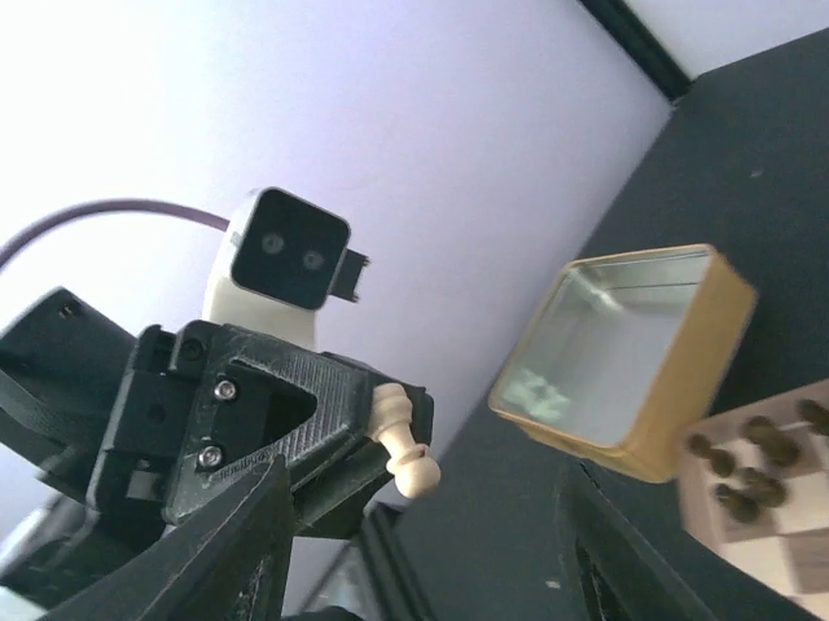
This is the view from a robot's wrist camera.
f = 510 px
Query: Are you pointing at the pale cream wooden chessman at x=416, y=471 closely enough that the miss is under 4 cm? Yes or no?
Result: Yes.
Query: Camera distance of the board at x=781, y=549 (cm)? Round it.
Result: Around 26 cm.
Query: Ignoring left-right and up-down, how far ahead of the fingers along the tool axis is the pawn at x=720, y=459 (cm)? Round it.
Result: Around 17 cm.
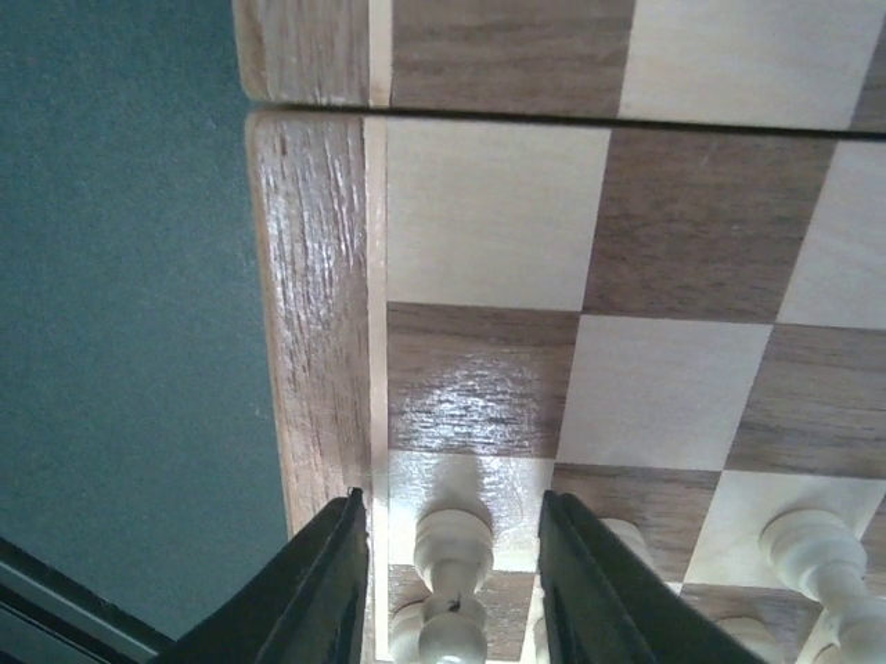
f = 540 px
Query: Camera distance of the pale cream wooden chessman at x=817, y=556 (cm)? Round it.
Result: Around 9 cm.
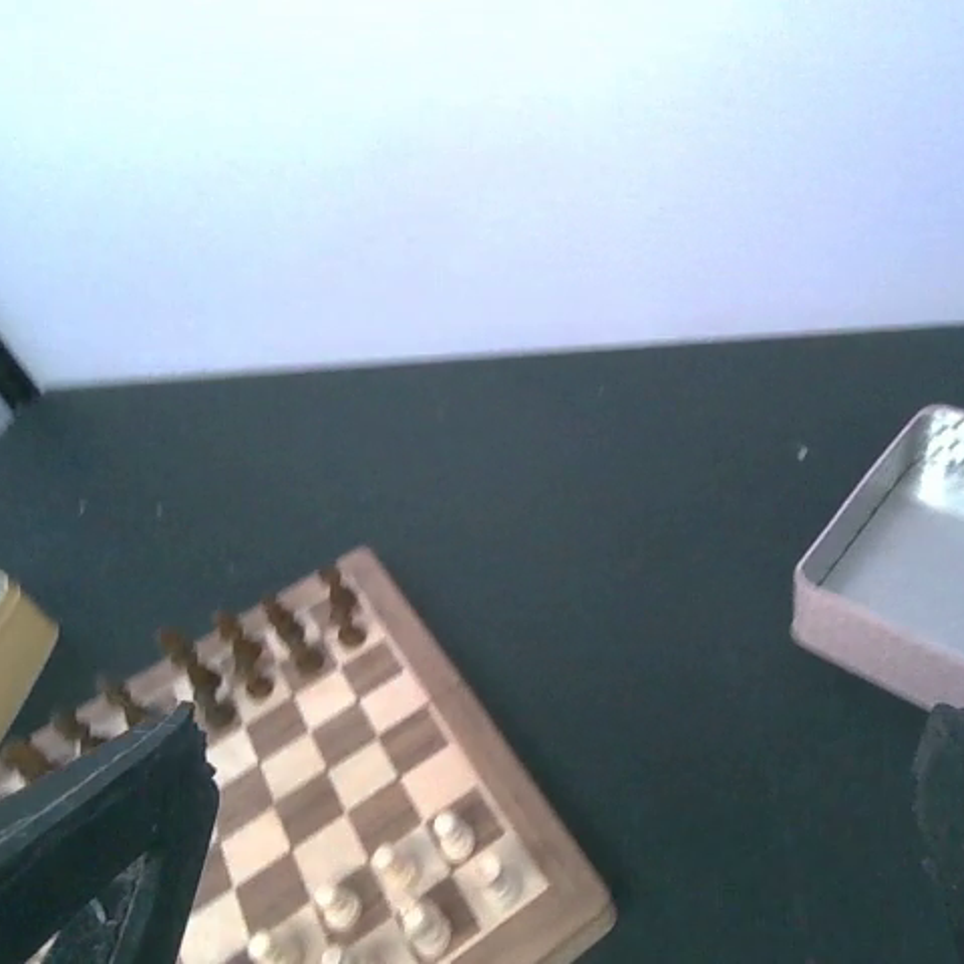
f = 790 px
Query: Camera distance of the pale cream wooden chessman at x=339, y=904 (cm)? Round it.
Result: Around 36 cm.
